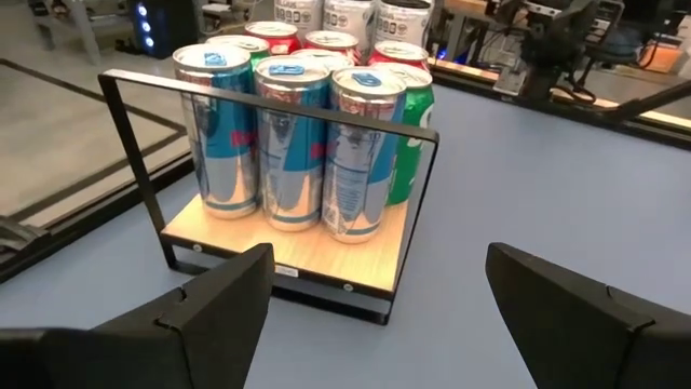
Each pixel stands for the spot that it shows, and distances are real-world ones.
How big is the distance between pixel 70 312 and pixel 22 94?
2.768m

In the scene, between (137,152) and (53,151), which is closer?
(137,152)

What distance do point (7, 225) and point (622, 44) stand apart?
95.41 inches

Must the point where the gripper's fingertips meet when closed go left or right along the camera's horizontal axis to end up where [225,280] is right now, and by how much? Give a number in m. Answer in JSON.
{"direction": "left", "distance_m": 0.038}

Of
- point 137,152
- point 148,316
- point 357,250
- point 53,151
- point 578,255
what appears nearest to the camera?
point 148,316

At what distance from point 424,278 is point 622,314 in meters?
0.288

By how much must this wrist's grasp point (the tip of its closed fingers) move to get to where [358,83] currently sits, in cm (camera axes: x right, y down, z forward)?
(-0.3, -9.5, 12.6)

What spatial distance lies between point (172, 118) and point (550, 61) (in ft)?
6.418

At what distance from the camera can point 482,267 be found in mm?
358

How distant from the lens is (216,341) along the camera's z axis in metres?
0.071

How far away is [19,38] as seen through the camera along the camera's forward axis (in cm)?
289.1

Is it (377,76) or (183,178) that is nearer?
(377,76)

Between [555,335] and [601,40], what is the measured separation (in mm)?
569

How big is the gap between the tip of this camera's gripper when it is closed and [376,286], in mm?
172

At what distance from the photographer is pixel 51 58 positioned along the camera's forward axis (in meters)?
2.622

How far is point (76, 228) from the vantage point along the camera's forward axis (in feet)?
1.080

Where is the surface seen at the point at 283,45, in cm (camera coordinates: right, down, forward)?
(-6.5, -15.1, 34.8)

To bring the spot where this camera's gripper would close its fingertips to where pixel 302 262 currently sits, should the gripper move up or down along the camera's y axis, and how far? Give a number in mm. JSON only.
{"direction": "down", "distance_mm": 34}

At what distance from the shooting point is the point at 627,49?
5.919 feet

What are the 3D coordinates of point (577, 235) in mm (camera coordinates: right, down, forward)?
(270, 45, 410)

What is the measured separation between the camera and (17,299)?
0.934 ft

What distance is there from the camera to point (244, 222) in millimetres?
305

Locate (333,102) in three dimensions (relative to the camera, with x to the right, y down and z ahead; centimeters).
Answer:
(-1.0, -6.4, 23.6)

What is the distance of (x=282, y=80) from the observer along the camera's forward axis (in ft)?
0.742

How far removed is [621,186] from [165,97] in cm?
236.7

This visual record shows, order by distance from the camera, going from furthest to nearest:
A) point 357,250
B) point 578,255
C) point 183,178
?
point 183,178 > point 578,255 > point 357,250

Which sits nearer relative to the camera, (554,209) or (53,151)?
(554,209)
